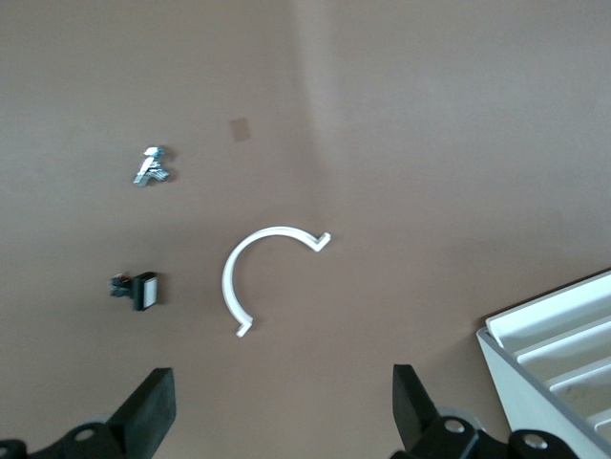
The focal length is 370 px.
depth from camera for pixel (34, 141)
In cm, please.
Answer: Roughly 50.8 cm.
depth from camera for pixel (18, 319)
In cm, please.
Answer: Roughly 55.5 cm.
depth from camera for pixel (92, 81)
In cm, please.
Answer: Roughly 49.7 cm.
